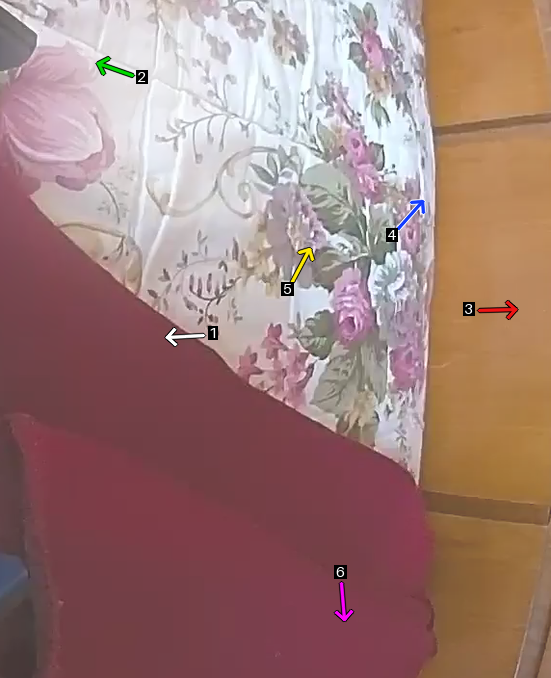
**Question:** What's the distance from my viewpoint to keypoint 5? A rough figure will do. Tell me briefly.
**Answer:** That's 37 cm.

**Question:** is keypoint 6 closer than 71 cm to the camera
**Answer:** yes

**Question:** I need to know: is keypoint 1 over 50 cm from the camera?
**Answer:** no

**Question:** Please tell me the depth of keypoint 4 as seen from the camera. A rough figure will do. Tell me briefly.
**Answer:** It's about 52 cm away.

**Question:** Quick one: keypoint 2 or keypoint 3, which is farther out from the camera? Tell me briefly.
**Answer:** Keypoint 3 is the farther one.

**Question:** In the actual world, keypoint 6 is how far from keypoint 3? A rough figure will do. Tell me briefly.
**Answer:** Best guess: 39 cm.

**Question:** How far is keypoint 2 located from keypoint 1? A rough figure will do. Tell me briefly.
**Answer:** Just about 12 cm.

